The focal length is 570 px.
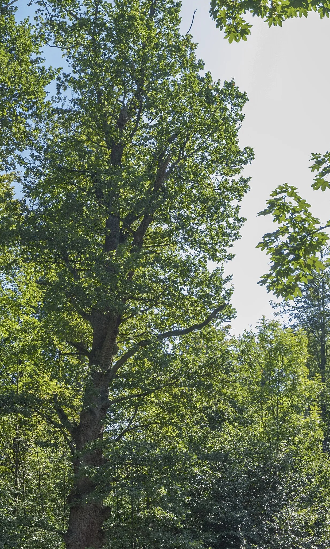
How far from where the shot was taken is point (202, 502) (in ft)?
51.7

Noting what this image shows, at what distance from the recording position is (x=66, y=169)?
15.3 meters

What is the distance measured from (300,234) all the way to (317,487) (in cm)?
1409

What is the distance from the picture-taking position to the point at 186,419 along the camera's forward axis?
1541cm

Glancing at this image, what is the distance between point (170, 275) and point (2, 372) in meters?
5.26

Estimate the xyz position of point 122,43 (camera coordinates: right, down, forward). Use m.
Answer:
(-1.12, -6.10, 15.09)

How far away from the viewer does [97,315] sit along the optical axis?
51.4ft

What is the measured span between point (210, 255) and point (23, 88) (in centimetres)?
648

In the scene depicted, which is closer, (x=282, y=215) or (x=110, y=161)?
(x=282, y=215)

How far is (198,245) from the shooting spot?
52.0ft

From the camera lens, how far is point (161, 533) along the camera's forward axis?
1395 cm

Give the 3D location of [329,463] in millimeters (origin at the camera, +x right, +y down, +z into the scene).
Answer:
(5492, 6285, 19176)

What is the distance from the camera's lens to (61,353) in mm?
15698

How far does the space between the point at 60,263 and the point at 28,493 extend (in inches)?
332

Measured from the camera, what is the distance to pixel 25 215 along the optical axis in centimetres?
1504

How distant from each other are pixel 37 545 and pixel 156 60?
13.3 m

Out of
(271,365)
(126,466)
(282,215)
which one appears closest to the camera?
(282,215)

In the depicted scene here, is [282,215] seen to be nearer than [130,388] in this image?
Yes

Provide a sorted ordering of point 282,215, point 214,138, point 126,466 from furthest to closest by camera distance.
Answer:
1. point 214,138
2. point 126,466
3. point 282,215

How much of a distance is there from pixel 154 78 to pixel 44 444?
32.4ft

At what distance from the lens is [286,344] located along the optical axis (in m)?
20.8

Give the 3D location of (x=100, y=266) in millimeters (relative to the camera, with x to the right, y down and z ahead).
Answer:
(-1558, -198, 13960)

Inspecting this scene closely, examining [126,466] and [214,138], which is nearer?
[126,466]
